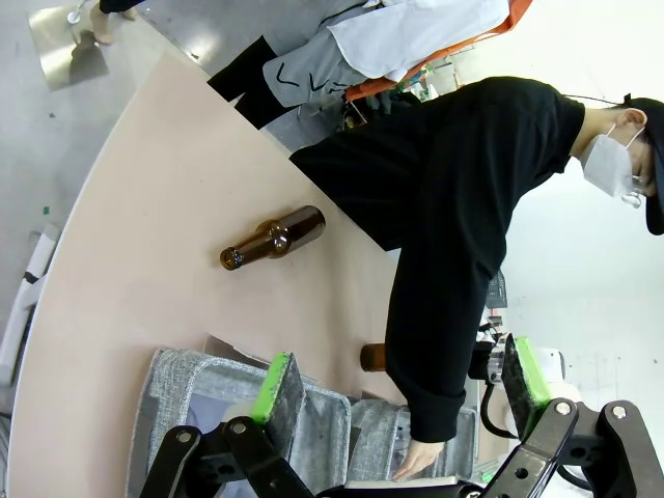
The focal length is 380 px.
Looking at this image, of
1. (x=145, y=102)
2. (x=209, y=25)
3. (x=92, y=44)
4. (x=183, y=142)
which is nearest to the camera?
(x=145, y=102)

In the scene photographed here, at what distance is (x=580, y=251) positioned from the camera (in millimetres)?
2855

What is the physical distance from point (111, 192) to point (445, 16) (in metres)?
1.006

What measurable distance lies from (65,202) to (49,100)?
38.4cm

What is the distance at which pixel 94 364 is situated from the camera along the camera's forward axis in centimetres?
29.2

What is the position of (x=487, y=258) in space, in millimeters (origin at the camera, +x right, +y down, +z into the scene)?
(215, 6, 493)

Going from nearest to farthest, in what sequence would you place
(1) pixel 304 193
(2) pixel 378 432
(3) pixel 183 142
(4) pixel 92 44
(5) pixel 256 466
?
1. (5) pixel 256 466
2. (3) pixel 183 142
3. (2) pixel 378 432
4. (1) pixel 304 193
5. (4) pixel 92 44

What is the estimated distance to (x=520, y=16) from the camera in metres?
0.905

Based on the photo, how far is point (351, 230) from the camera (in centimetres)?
74.5

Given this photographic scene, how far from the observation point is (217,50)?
5.345 ft

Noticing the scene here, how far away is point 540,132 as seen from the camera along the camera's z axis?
0.502m

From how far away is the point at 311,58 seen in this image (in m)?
1.080

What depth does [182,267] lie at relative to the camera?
40.4 cm

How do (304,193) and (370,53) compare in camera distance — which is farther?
(370,53)

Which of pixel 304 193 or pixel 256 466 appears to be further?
pixel 304 193

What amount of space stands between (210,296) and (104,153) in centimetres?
20.6

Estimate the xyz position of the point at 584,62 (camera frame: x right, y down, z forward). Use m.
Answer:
(1.498, -1.138, 1.661)

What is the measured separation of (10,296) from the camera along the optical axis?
79.6 centimetres

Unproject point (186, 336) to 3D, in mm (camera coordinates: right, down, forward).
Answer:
(-162, 91, 390)

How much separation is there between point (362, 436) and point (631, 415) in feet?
1.662

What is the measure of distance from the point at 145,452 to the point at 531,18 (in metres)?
2.466

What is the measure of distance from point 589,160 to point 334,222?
0.487 meters

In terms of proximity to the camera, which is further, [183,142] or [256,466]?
[183,142]
